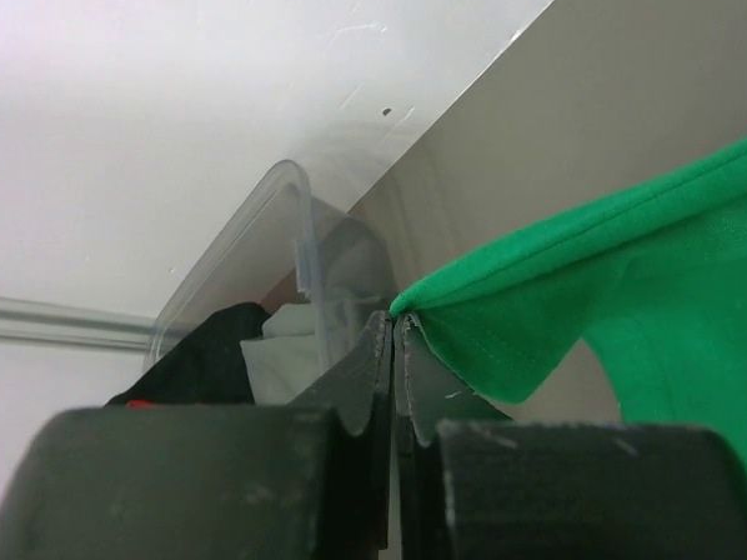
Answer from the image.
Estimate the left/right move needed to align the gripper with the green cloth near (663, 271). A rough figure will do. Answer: 10 centimetres right to line up with the green cloth near (663, 271).
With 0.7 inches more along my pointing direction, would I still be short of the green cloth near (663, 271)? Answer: Yes
